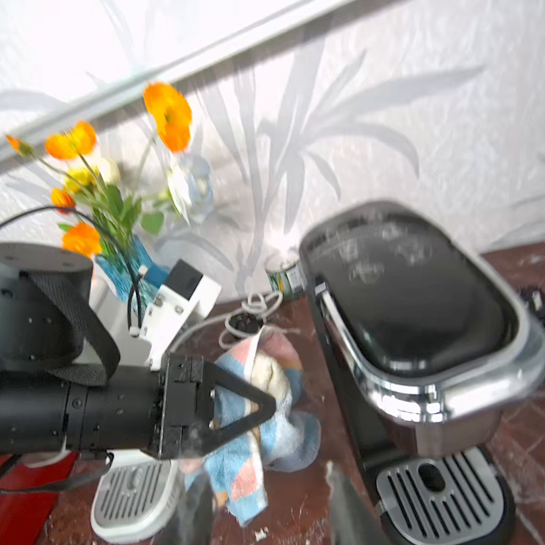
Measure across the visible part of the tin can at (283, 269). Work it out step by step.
Physical size ≈ 8.8 cm
Edges: (278, 252), (293, 299)
Apparent size = sqrt((293 - 278)^2 + (299 - 252)^2) = 49 px
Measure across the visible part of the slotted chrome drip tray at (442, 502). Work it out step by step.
Physical size ≈ 10.2 cm
Edges: (388, 515), (499, 484)
Apparent size = sqrt((499 - 388)^2 + (515 - 484)^2) = 115 px
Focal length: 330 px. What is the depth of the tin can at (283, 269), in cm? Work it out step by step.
Distance from the camera = focal length * physical size / apparent size = 330 * 8.8 / 49 = 59.3 cm
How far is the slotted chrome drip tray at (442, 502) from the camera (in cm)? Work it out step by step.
Distance from the camera = focal length * physical size / apparent size = 330 * 10.2 / 115 = 29.3 cm
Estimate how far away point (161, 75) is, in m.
0.470
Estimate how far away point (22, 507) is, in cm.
44.1
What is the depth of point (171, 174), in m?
0.449
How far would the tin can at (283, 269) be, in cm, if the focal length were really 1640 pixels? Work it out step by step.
Distance from the camera = focal length * physical size / apparent size = 1640 * 8.8 / 49 = 294.5 cm
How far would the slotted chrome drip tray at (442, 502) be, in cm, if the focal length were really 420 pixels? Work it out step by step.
Distance from the camera = focal length * physical size / apparent size = 420 * 10.2 / 115 = 37.3 cm
